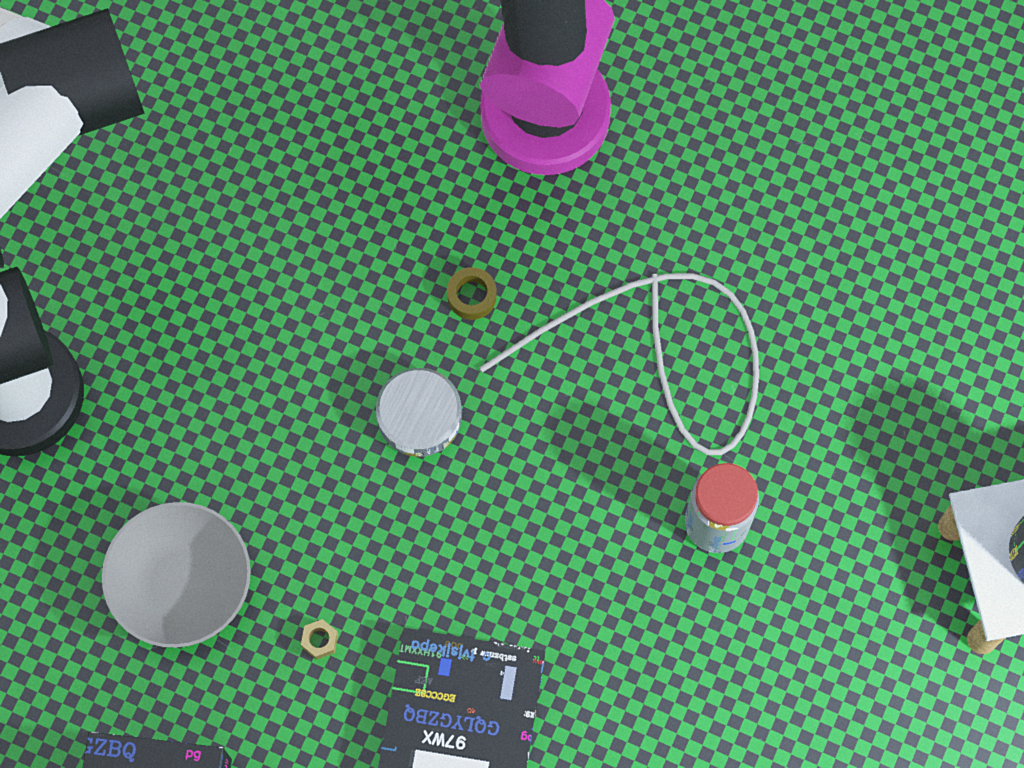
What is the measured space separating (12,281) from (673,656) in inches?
28.64

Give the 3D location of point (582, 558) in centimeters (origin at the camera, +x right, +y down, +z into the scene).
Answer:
(7.0, 17.3, 234.2)

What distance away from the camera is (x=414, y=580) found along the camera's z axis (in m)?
2.335

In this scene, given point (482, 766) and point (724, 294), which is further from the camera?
point (724, 294)

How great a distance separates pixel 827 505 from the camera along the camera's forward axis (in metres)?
2.358

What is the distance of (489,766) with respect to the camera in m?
2.253

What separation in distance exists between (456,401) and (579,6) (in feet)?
1.360

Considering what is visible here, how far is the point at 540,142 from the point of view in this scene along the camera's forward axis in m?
2.437

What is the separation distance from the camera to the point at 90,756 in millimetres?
2207

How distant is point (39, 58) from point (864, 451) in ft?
2.937

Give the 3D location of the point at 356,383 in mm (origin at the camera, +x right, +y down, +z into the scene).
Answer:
(-157, -1, 2396)

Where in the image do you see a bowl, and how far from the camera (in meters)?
(176,574), 2.332 meters

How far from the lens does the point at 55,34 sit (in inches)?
82.84

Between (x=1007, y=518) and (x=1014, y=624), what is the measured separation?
0.103 m

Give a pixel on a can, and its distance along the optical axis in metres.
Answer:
(418,412), 2.350 metres

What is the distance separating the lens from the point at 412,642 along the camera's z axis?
228.9cm

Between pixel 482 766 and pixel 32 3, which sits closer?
pixel 482 766

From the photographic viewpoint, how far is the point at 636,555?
92.23 inches
